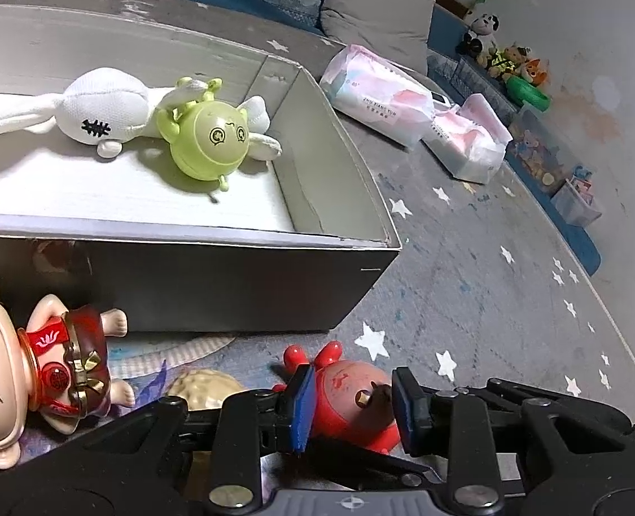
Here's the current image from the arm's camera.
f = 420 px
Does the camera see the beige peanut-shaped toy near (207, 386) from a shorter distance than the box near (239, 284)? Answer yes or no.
Yes

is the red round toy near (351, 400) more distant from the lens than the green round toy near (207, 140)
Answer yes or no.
No

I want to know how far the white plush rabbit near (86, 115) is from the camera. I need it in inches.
Looks like 8.1 inches.

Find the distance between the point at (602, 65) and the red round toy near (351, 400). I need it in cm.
About 237.5 centimeters, straight-line.

